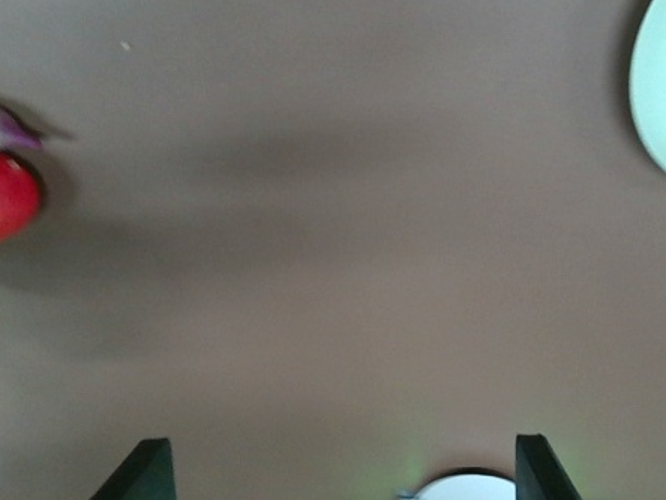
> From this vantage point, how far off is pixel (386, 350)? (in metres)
Looks like 0.595 m.
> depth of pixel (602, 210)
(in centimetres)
That's 47.5 cm.
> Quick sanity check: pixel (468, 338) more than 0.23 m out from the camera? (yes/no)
yes
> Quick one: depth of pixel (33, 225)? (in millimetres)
I'd estimate 576 mm.
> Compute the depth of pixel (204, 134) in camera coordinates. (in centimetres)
It's roughly 49.6 cm from the lens.
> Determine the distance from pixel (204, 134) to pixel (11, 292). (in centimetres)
29.6 cm or so.
